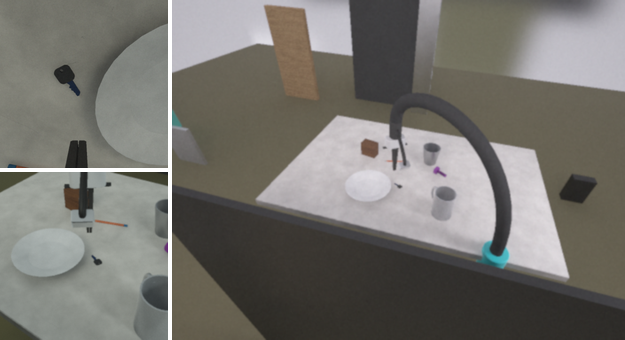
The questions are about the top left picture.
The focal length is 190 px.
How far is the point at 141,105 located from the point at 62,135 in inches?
4.58

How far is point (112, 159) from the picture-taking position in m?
0.284

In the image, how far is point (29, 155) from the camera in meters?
0.284

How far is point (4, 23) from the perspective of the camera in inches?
7.56

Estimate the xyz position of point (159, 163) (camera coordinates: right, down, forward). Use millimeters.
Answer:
(105, 110, 254)

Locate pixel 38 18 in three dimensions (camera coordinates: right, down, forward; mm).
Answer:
(-44, -64, 188)

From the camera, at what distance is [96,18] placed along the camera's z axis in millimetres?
186

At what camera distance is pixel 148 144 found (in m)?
0.251

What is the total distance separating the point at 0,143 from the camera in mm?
274

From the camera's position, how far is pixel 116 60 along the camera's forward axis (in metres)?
0.184

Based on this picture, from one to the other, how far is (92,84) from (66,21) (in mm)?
75

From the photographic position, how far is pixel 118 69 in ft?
0.629

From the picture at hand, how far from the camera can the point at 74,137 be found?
0.264 metres

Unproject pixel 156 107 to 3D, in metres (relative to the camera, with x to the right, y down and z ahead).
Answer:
(0.090, 0.029, 0.229)
